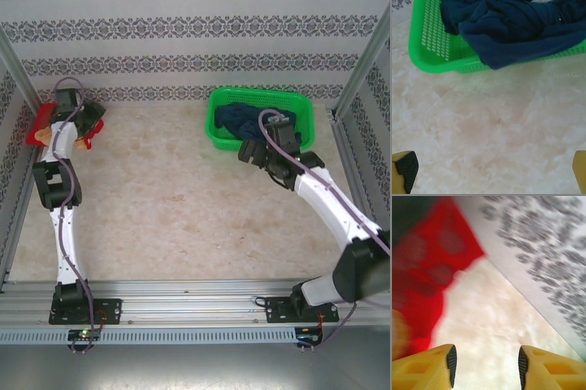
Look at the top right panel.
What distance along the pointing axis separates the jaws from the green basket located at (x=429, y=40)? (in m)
0.256 m
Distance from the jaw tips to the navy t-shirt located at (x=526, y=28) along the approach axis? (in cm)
20.3 cm
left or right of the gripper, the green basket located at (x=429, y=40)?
Left
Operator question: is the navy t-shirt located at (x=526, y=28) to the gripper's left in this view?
No
